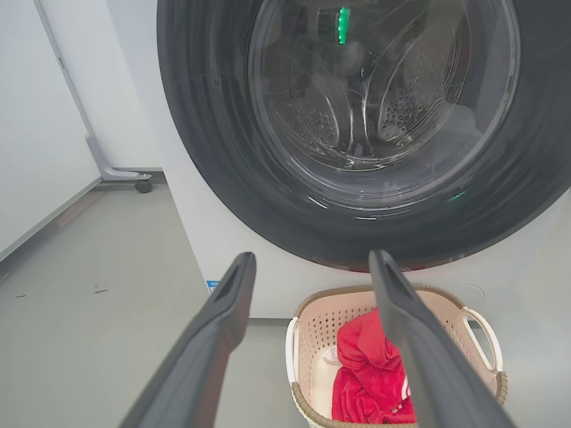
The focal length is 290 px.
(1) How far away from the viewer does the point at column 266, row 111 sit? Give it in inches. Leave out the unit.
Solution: 16
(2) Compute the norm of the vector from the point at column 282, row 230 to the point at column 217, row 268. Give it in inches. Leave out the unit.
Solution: 7
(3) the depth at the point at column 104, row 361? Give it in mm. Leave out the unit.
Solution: 481
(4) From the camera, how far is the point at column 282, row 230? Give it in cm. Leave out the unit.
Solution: 46
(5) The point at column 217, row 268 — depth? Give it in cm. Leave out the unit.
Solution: 57
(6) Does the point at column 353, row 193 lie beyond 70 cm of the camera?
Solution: no
